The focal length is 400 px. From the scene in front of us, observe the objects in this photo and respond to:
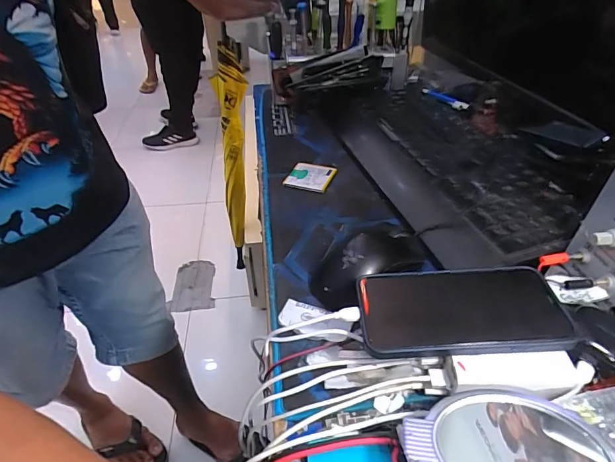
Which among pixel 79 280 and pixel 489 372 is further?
pixel 79 280

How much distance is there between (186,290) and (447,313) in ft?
4.398

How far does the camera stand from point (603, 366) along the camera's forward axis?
0.302m

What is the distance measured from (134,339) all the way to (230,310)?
0.645 meters

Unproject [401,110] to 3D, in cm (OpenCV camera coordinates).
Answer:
(16.3, -20.8, 69.1)

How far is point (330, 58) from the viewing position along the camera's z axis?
68.8 cm

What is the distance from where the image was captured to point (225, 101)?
1.118 metres

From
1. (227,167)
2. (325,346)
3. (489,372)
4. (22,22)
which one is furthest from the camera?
(227,167)

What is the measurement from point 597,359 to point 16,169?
617 millimetres

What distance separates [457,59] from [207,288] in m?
1.126

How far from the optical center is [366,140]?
64.1cm

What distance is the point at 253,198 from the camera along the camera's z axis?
1.297 m

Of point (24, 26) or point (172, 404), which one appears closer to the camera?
point (24, 26)

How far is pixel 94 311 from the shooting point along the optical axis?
2.406 feet

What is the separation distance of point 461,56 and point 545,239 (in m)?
0.620

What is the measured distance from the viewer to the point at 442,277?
347 mm

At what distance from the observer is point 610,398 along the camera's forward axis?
27.0 cm

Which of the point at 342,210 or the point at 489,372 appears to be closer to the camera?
the point at 489,372

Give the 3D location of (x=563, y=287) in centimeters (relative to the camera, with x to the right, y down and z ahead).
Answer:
(22.7, 5.0, 35.4)

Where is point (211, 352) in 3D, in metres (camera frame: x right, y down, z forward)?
(-0.340, 0.432, 1.418)

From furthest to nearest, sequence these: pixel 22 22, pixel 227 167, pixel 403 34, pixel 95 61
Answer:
1. pixel 227 167
2. pixel 403 34
3. pixel 95 61
4. pixel 22 22

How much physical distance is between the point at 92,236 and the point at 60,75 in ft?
0.819

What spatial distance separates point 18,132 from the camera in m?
0.460
